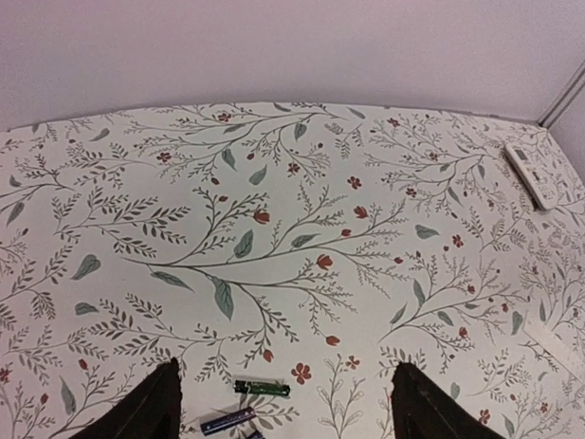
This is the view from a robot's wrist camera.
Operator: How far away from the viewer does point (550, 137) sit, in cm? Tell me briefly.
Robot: Point (550, 137) has a depth from the camera of 57.2 cm.
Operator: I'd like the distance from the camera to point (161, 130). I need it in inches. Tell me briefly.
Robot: Point (161, 130) is at a depth of 13.7 in.
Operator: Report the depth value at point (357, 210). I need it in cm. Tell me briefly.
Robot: Point (357, 210) lies at roughly 34.0 cm from the camera.
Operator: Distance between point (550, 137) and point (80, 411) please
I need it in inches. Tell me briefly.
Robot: Measured point to point, point (550, 137) and point (80, 411) are 36.4 in apart.
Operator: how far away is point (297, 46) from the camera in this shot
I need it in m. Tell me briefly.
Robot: Point (297, 46) has a depth from the camera of 0.355 m.
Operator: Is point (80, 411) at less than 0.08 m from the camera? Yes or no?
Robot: no
